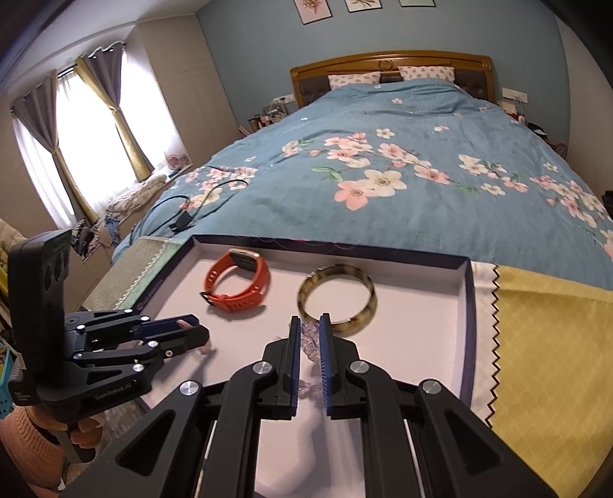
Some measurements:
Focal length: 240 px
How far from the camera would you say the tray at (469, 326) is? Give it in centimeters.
11.8 cm
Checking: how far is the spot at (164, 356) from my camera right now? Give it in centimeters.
13.5 cm
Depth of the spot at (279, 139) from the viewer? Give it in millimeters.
925 mm
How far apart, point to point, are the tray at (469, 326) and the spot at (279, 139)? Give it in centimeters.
102.6 cm
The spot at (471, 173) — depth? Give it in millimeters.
450 mm
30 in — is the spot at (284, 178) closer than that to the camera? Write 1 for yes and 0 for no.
1
